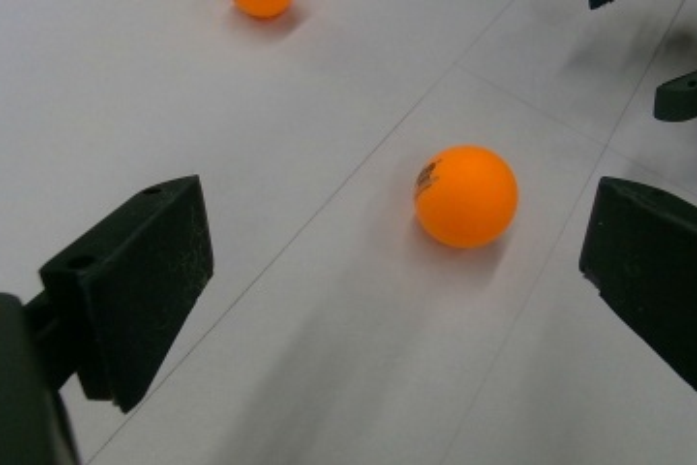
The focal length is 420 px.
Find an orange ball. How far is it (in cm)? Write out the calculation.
Pixel: (465, 185)
Endpoints: (415, 196), (517, 196)
Span in the image = 517 - 415 = 102 px
Physical span ~ 3.8 cm
Distance = focal length * physical span / span in the image = 420 * 3.8 / 102 = 15.6 cm
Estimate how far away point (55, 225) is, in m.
0.17
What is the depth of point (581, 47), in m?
0.26
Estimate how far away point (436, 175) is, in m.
0.15
